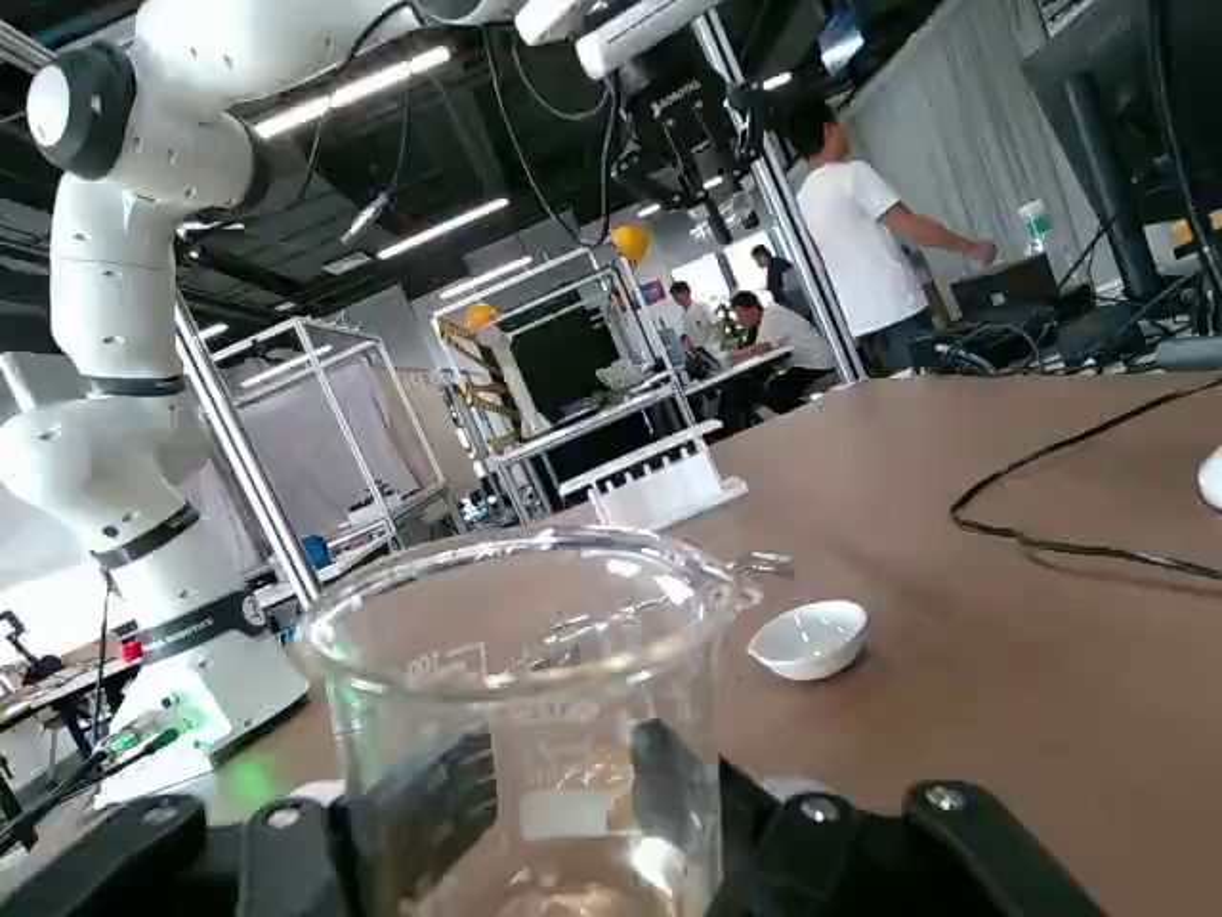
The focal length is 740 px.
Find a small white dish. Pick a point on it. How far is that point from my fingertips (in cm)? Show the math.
Where the fingertips would meet: pixel (573, 721), depth ≈ 15.6 cm
Small white dish: pixel (812, 640), depth ≈ 41.5 cm
Forward = object depth − fingertip depth = 41.5 − 15.6 = 25.9 cm
Right of the fingertips ≈ 12.0 cm
Down from the fingertips ≈ 4.6 cm
Total distance = √(forward² + right² + down²) = √(25.9² + 12.0² + 4.6²) = 28.9 cm
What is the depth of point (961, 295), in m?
1.318
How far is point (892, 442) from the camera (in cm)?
86.4
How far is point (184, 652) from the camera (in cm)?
76.8
